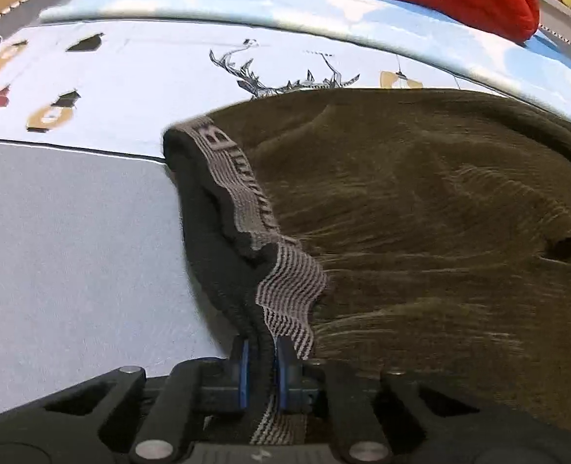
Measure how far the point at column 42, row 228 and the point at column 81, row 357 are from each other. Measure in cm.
12.4 cm.
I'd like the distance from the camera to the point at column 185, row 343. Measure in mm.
219 mm.
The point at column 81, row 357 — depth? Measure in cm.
20.2 cm.
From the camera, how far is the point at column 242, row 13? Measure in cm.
53.9 cm.
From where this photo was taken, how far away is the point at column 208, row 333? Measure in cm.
22.4 cm.
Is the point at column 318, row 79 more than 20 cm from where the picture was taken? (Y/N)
Y.
